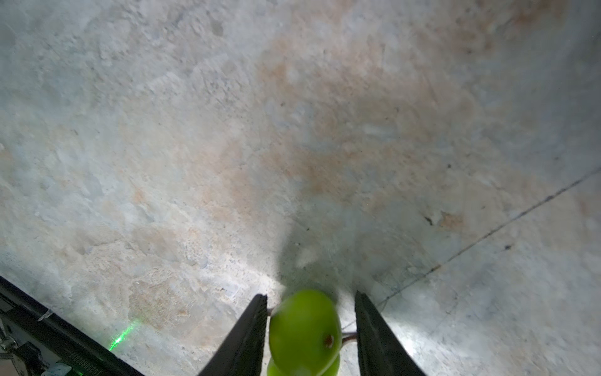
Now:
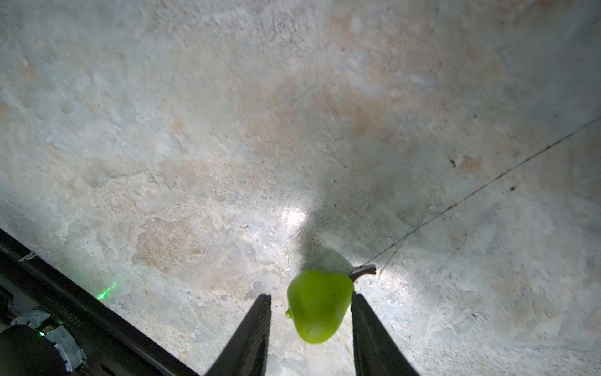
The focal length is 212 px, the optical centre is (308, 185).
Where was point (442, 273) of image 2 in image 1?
[434, 338]
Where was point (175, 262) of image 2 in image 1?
[165, 321]
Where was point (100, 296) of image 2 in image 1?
[110, 348]
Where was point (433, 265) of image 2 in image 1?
[422, 330]
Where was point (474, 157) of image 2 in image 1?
[454, 213]
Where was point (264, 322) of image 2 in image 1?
on the gripper
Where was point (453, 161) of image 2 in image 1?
[428, 218]
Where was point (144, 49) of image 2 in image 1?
[93, 124]
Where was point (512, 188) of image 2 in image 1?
[507, 247]
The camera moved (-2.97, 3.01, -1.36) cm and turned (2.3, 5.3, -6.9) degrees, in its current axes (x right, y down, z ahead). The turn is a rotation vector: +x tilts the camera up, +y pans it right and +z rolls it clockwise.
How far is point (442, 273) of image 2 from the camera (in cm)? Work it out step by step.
Match in image 1: (434, 338)
Lens distortion: small, but non-square pixels can throw off triangulation
Estimated depth ≈ 10.7 cm
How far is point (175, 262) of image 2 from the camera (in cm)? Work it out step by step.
Match in image 1: (165, 321)
Lens distortion: small, but non-square pixels can throw off triangulation
Estimated depth ≈ 14.6 cm
